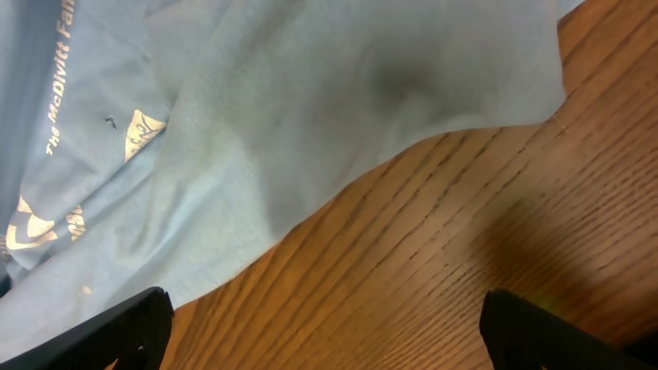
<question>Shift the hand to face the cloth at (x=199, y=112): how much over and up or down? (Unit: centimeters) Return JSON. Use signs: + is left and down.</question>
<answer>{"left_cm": 6.3, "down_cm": -3.5}</answer>
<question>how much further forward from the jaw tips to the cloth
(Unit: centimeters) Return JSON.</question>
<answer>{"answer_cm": 9.2}</answer>
